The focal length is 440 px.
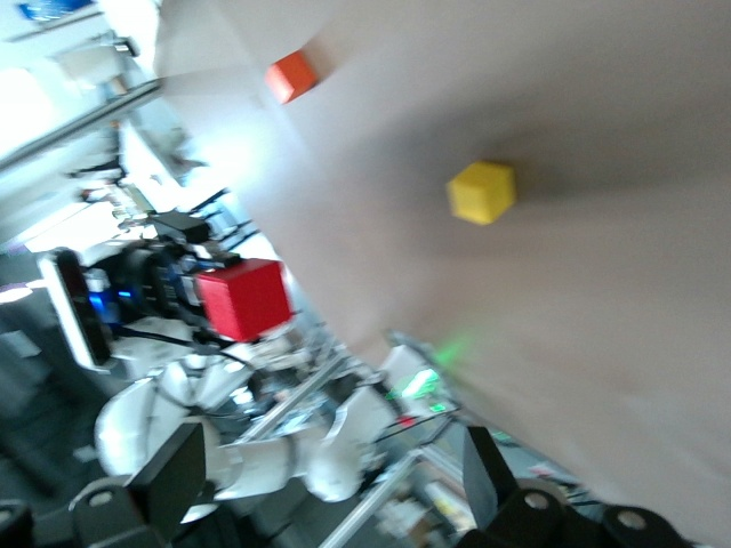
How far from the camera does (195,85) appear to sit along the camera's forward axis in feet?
3.666

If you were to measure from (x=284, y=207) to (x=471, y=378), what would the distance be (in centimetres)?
64.8

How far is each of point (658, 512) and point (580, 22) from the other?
0.760 m

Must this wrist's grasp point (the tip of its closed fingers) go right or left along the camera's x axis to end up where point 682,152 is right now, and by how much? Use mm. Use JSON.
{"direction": "right", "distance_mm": 259}

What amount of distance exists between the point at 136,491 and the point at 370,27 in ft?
1.775

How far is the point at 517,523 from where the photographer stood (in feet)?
0.318

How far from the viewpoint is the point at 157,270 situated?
393mm

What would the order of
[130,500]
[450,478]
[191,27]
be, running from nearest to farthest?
[130,500]
[191,27]
[450,478]

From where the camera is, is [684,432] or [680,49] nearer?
[680,49]

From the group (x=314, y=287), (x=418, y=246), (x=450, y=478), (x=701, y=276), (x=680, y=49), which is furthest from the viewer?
(x=450, y=478)

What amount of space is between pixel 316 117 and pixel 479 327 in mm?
461

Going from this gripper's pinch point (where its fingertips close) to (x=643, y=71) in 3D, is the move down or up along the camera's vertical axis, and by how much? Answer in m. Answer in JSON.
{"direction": "up", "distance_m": 0.215}

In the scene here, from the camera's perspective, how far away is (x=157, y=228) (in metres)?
0.401

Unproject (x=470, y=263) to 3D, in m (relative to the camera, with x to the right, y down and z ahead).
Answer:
(0.156, -0.019, 0.678)

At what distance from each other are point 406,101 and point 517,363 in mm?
473

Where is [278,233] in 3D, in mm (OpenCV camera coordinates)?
(-288, -135, 1410)

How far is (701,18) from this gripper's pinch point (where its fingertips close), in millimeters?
346

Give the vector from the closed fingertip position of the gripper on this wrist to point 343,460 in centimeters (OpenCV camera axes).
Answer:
(-4.3, 33.4, 77.3)

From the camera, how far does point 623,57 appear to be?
13.22 inches

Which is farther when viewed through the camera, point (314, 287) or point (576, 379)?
point (314, 287)

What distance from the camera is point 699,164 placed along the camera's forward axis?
0.342m

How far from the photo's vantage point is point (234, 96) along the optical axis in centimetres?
97.0

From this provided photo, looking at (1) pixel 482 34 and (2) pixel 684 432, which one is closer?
(1) pixel 482 34

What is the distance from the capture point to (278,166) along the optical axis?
104.1 centimetres

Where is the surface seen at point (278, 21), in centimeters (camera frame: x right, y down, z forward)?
(-13.6, -38.3, 66.0)

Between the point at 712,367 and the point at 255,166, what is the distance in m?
1.043

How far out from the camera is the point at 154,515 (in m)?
0.116
